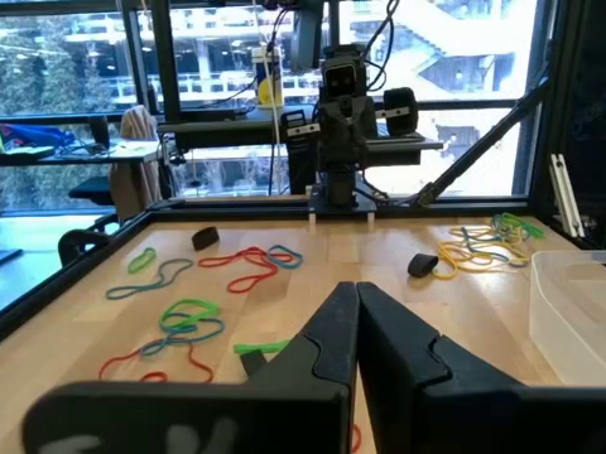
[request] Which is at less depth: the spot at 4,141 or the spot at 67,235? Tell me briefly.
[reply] Going with the spot at 67,235.
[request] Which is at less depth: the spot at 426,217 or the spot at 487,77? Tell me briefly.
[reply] Going with the spot at 426,217.
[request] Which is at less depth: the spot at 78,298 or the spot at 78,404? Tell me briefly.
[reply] Going with the spot at 78,404.
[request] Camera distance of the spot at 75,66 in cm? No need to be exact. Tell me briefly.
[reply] 274cm or so.
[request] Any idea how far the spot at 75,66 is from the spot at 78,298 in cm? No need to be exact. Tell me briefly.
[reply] The distance is about 280cm.
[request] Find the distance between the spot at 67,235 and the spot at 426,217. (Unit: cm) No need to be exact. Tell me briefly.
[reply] Straight line: 60cm.
